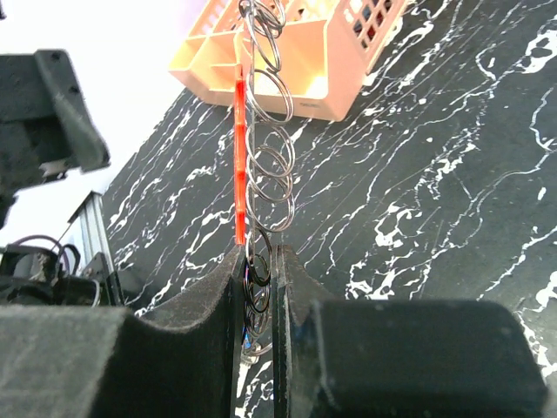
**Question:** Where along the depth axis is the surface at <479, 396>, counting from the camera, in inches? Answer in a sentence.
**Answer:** The camera's distance to the surface at <479, 396> comes out to 1.1 inches.

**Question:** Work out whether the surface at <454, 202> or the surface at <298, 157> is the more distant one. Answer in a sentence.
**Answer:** Comparing how far the surface at <454, 202> and the surface at <298, 157> are from the camera, the farther is the surface at <298, 157>.

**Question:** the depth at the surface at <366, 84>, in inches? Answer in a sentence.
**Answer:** From the viewpoint of this photo, the surface at <366, 84> is 15.5 inches away.

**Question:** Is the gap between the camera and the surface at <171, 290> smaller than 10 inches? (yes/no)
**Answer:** no

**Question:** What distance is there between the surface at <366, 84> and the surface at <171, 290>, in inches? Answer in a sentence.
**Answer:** The distance separating the surface at <366, 84> and the surface at <171, 290> is roughly 14.0 inches.

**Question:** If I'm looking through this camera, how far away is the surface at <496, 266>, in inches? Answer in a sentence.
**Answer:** The camera sees the surface at <496, 266> at a depth of 9.5 inches.

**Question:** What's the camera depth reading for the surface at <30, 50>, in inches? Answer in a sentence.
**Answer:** From the viewpoint of this photo, the surface at <30, 50> is 22.8 inches away.

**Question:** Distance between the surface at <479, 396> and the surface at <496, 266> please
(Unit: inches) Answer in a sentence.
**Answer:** The 3D distance between the surface at <479, 396> and the surface at <496, 266> comes to 10.0 inches.

